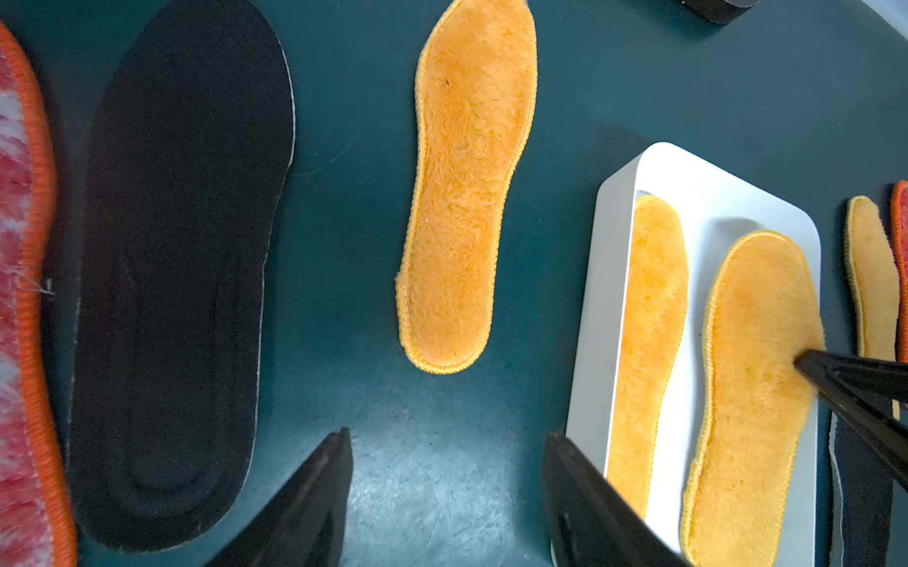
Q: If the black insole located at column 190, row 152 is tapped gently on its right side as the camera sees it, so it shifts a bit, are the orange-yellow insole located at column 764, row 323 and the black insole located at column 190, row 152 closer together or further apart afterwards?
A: Further apart
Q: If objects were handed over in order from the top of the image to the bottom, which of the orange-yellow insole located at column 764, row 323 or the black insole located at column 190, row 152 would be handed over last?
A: The orange-yellow insole
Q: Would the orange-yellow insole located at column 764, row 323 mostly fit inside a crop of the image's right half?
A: Yes
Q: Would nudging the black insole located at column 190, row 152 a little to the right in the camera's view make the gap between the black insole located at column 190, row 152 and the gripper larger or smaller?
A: Smaller
